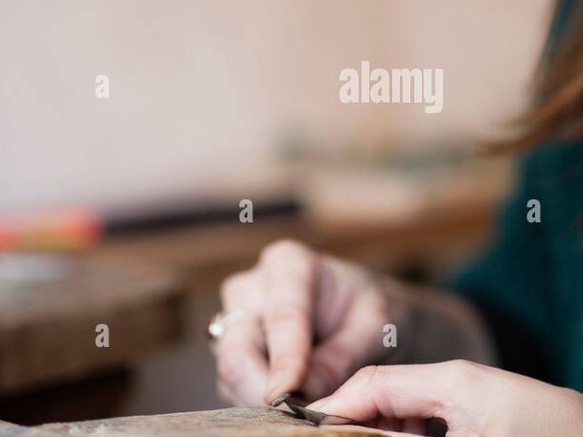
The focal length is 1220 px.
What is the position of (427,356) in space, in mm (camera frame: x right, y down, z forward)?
(102, 103, 923)

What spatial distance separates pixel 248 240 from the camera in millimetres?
1832

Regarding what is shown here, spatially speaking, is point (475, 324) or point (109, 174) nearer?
point (475, 324)

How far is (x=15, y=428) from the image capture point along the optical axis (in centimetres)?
59

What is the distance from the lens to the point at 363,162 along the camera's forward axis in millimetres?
2255

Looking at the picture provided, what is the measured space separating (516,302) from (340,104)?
125 centimetres

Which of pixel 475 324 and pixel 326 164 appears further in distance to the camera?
pixel 326 164

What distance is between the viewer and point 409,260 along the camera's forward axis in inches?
83.2

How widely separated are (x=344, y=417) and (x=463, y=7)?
188cm

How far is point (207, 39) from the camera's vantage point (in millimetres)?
2157

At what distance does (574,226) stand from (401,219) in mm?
996

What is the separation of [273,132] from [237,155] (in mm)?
80

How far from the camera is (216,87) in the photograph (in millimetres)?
2185

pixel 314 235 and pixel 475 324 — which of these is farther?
pixel 314 235

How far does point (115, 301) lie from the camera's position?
3.13 feet

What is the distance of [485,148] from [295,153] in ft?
4.05

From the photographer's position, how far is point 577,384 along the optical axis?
0.88 meters

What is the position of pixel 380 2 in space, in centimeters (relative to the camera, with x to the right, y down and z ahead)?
(17, -42, 233)

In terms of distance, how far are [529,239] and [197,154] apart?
3.86 ft

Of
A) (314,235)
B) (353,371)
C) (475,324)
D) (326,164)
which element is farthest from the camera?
(326,164)

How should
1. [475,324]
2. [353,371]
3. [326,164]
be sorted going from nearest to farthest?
[353,371], [475,324], [326,164]

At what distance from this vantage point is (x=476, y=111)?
2399mm

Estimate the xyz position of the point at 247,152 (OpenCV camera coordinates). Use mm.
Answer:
(-79, -120, 2238)
